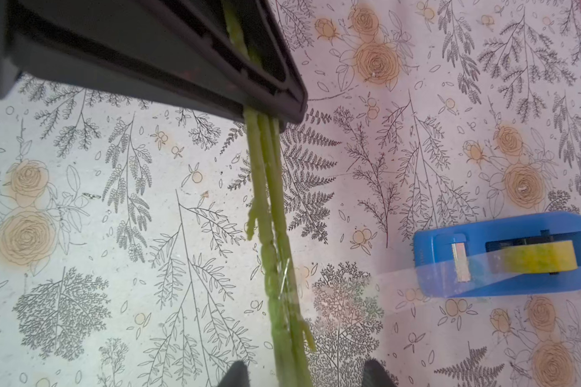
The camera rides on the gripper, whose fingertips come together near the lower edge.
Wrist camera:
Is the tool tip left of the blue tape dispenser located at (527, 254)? Yes
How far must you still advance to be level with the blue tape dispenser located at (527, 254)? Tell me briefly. 10.2 cm from the fingertips.
